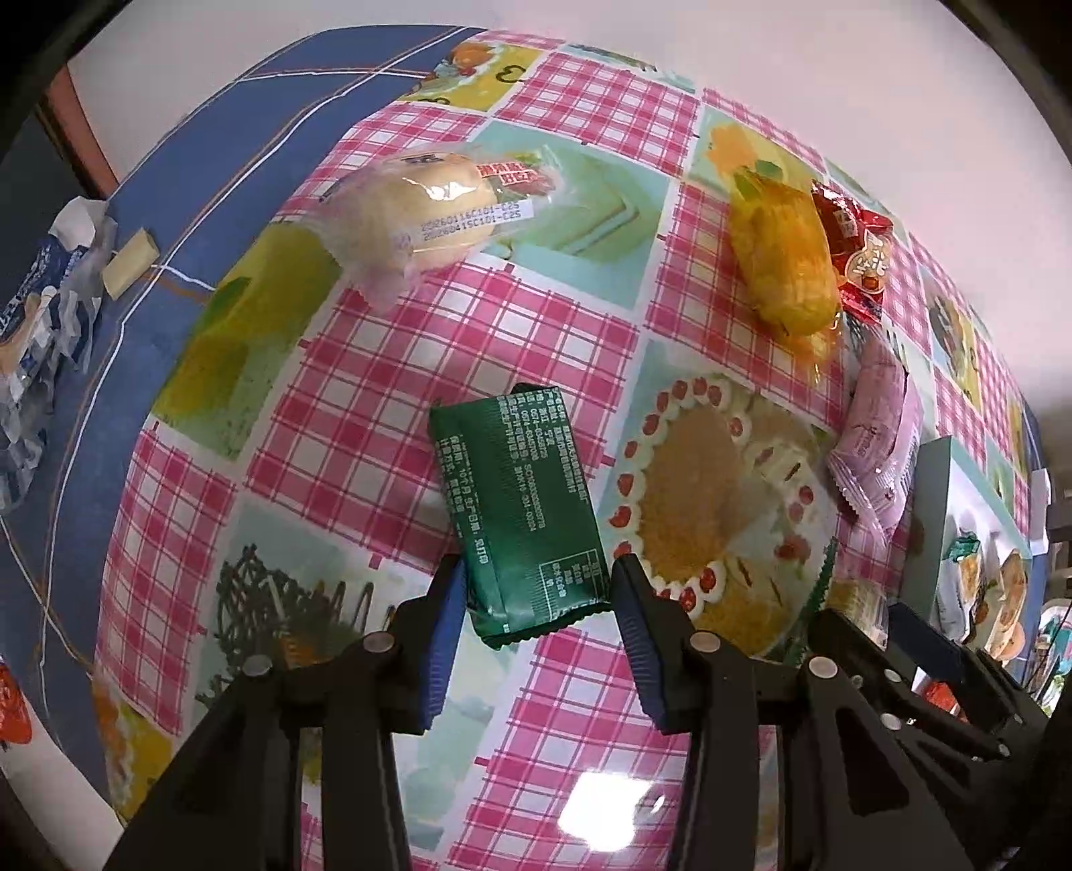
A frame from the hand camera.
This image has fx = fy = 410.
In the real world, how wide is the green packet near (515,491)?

Around 1.5 inches.

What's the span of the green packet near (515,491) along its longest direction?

Around 2.7 inches.

